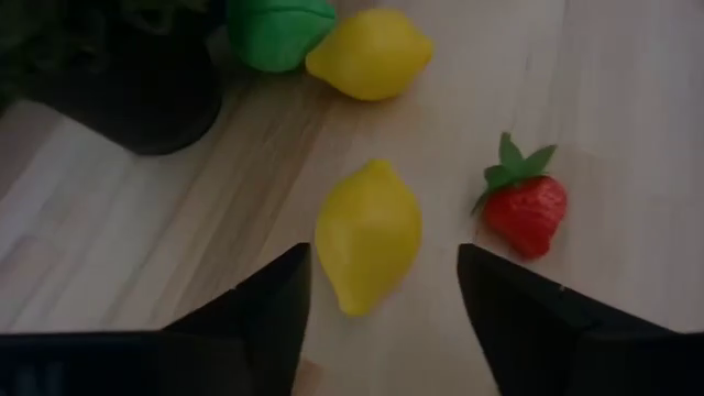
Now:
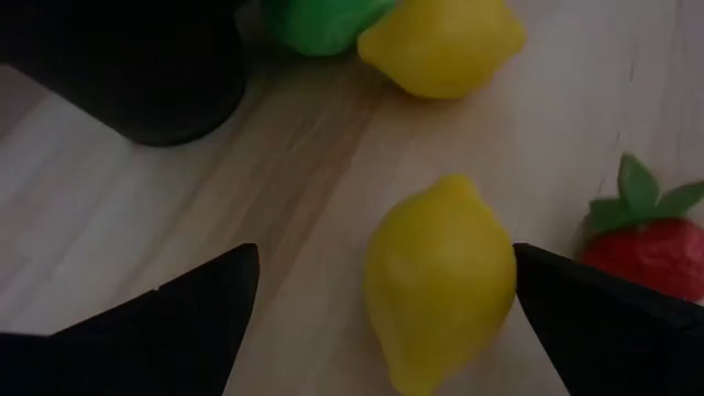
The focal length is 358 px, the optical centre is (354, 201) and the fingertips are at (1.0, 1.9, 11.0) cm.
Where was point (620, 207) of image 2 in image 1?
[502, 170]
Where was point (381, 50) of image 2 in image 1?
[324, 65]
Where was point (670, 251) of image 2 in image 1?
[528, 199]
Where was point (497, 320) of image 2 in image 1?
[409, 260]
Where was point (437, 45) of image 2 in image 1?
[366, 59]
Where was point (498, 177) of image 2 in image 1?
[421, 158]
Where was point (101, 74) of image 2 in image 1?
[113, 105]
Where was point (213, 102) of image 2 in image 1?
[197, 116]
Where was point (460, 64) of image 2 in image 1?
[384, 73]
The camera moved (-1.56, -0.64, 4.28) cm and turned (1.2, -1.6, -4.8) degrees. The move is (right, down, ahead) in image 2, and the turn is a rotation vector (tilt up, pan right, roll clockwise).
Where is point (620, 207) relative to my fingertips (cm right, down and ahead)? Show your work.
In image 1: (502, 170)
Lens distortion: small
With the camera's turn undone = (502, 170) rotated by (-1.2, 1.6, 4.8) degrees = (515, 190)
Shift in x = 515 - 620 = -105 px
Pixels from centre = 515 - 354 = 161 px
Depth = (focal length * move right - pixels from centre * move ahead) / shift = (358 * (-1.56) - 161 * 4.28) / (-105) = (-558.48 - 689.08) / (-105) = -1247.56 / (-105) = 11.9 cm
Right of the camera: about 9.0 cm
Down from the camera: about 0.2 cm
From the fingertips = (right, down, depth) - fingertips = (9.0, 0.2, 11.9) - (1.0, 1.9, 11.0) = (8.0, -1.7, 0.9) cm
Would closing now pinch that exact spot? no
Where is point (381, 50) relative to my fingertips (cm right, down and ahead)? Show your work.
In image 1: (324, 65)
Lens distortion: small
With the camera's turn undone = (324, 65) rotated by (-1.2, 1.6, 4.8) degrees = (345, 72)
Shift in x = 345 - 381 = -36 px
Pixels from centre = 345 - 354 = -9 px
Depth = (focal length * move right - pixels from centre * move ahead) / shift = (358 * (-1.56) - (-9) * 4.28) / (-36) = (-558.48 - (-38.52)) / (-36) = -519.96 / (-36) = 14.4 cm
Right of the camera = (x - centre x) * depth / focal length = (381 - 354) * 14.4 / 358 = 1.1 cm
Down from the camera = (y - centre y) * depth / focal length = (50 - 201) * 14.4 / 358 = -6.1 cm
From the fingertips = (right, down, depth) - fingertips = (1.1, -6.1, 14.4) - (1.0, 1.9, 11.0) = (0.1, -8.0, 3.4) cm
Would closing now pinch that exact spot? no
